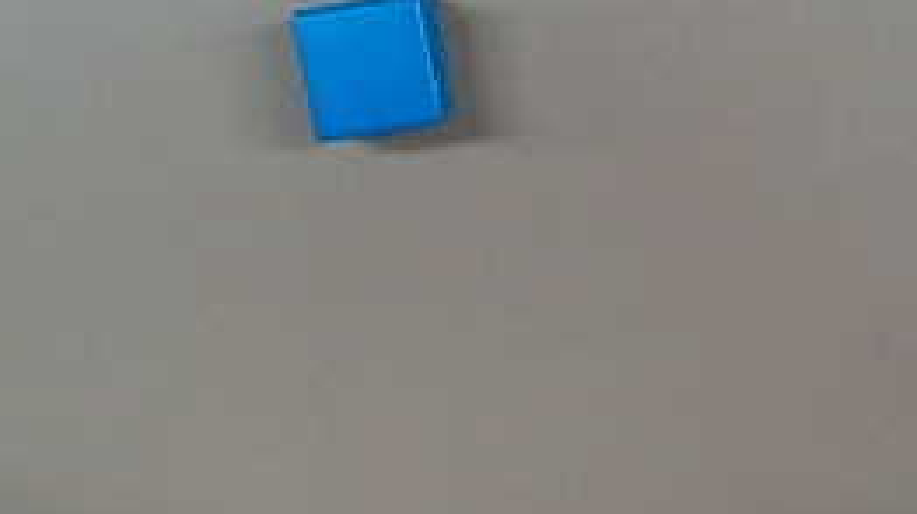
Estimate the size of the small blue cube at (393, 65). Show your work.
Physical size ≈ 5.6 cm
Edges: (304, 80), (449, 56)
Size in the image = sqrt((449 - 304)^2 + (80 - 56)^2) = 147 px
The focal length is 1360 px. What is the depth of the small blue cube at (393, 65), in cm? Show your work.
Depth = focal length * physical size / size in the image = 1360 * 5.6 / 147 = 51.8 cm
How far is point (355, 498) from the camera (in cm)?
60.7
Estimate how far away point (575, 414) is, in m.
0.597
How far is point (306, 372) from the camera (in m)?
0.591
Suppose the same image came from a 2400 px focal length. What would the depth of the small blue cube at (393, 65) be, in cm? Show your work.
Depth = focal length * physical size / size in the image = 2400 * 5.6 / 147 = 91.4 cm
